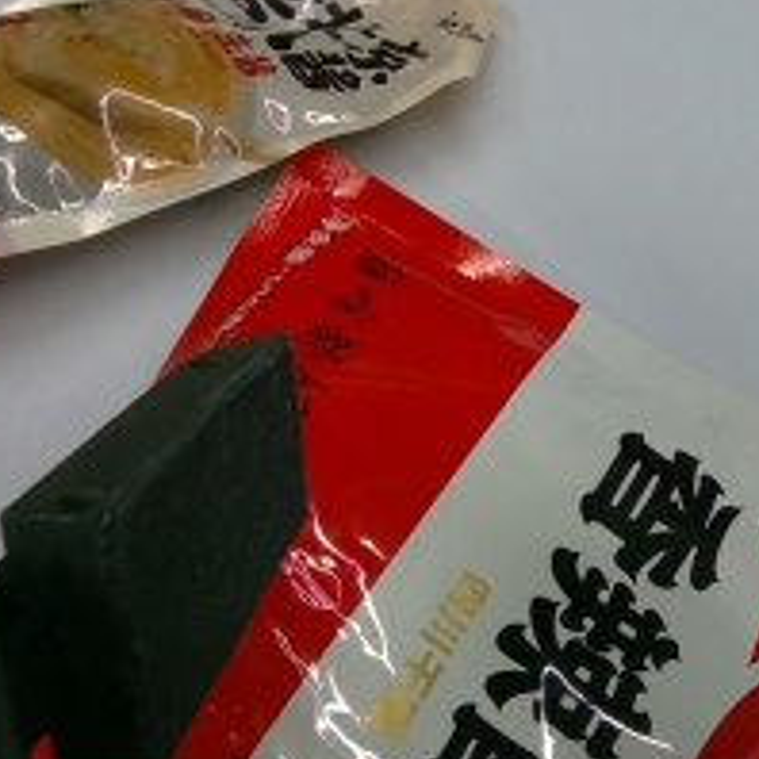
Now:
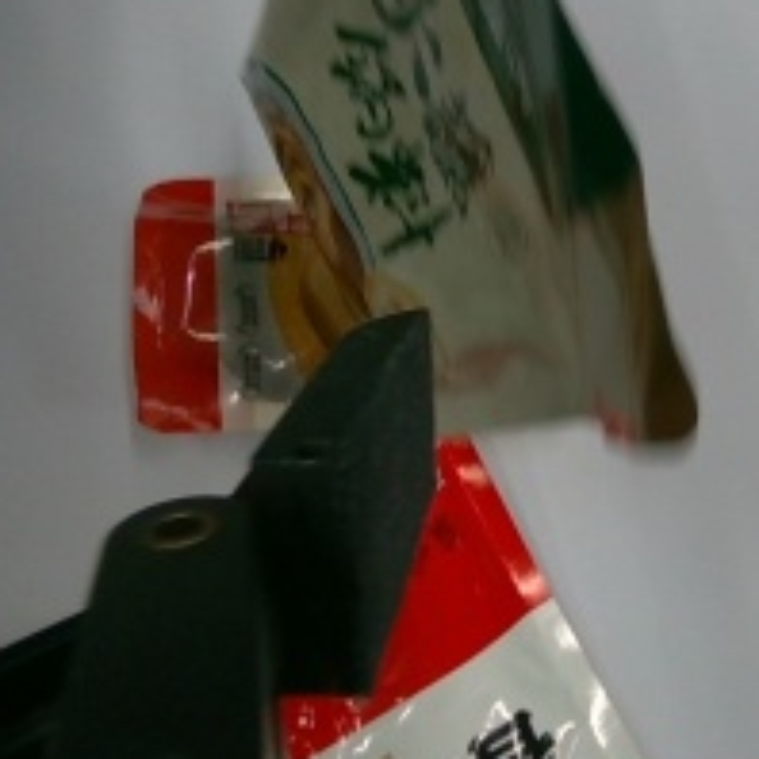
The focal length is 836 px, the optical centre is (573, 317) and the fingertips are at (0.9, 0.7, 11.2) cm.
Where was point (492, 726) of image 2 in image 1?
[602, 468]
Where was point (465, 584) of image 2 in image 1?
[445, 315]
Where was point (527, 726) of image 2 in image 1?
[646, 451]
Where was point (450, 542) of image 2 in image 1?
[396, 277]
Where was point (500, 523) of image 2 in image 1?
[415, 222]
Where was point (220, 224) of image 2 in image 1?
out of view
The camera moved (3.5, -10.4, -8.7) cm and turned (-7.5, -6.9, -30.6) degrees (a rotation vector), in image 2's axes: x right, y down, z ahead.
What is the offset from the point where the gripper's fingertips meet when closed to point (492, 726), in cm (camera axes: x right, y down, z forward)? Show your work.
Same point in image 1: (602, 468)
Lens distortion: small
Without the rotation = (602, 468) rotated by (7.5, 6.9, 30.6) degrees = (646, 382)
Shift in y = 382 − 726 = -344 px
Pixels from centre = 382 − 317 = 65 px
Depth = (focal length × move down − pixels from centre × move ahead) ÷ shift = (836 × (-10.4) − 65 × (-8.7)) ÷ (-344) = (-8694.4 − (-565.5)) ÷ (-344) = -8128.9 ÷ (-344) = 23.6 cm
Right of the camera = (x − centre x) × depth ÷ focal length = (492 − 573) × 23.6 ÷ 836 = -2.3 cm
Down from the camera = (y − centre y) × depth ÷ focal length = (726 − 317) × 23.6 ÷ 836 = 11.5 cm
Offset = (right, down, depth) − fingertips = (-2.3, 11.5, 23.6) − (0.9, 0.7, 11.2) = (-3.2, 10.8, 12.4) cm
Would the fingertips close on that exact spot? no
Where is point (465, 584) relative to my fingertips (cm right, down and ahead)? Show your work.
Same point in image 1: (445, 315)
Lens distortion: small
Without the rotation = (445, 315) rotated by (7.5, 6.9, 30.6) degrees = (589, 171)
Shift in y = 171 − 584 = -413 px
Pixels from centre = 171 − 317 = -146 px
Depth = (focal length × move down − pixels from centre × move ahead) ÷ shift = (836 × (-10.4) − (-146) × (-8.7)) ÷ (-413) = (-8694.4 − 1270.2) ÷ (-413) = -9964.6 ÷ (-413) = 24.1 cm
Right of the camera = (x − centre x) × depth ÷ focal length = (465 − 573) × 24.1 ÷ 836 = -3.1 cm
Down from the camera = (y − centre y) × depth ÷ focal length = (584 − 317) × 24.1 ÷ 836 = 7.7 cm
Offset = (right, down, depth) − fingertips = (-3.1, 7.7, 24.1) − (0.9, 0.7, 11.2) = (-4.0, 7.0, 12.9) cm
Would the fingertips close on that exact spot? no
